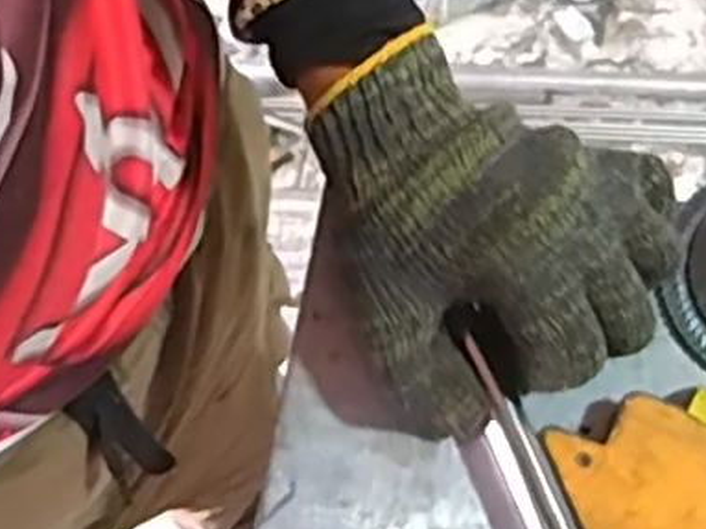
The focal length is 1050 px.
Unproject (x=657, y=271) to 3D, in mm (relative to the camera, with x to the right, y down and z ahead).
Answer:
(112, 3, 377)

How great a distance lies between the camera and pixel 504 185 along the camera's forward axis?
1.198 feet

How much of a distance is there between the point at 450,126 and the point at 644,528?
16.0 centimetres

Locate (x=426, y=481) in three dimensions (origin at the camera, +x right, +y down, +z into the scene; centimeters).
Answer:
(2.8, 8.1, 39.3)

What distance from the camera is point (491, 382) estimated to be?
390mm

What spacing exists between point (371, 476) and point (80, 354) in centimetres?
13.6

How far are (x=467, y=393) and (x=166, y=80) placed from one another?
0.184m

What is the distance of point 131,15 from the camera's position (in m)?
0.409

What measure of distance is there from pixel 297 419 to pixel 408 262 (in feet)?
0.270

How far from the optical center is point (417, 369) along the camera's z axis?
372mm

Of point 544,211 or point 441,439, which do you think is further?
point 441,439

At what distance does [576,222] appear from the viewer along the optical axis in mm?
361

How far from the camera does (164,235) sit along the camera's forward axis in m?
0.462

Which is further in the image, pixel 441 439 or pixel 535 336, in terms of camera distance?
pixel 441 439

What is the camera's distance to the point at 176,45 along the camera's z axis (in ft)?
1.474

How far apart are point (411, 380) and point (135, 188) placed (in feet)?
0.458

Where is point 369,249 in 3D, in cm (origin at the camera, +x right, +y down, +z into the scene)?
(0.6, -0.5, 37.6)

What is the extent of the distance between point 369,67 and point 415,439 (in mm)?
141

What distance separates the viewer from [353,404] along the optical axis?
40.6 cm

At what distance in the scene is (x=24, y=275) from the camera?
354mm
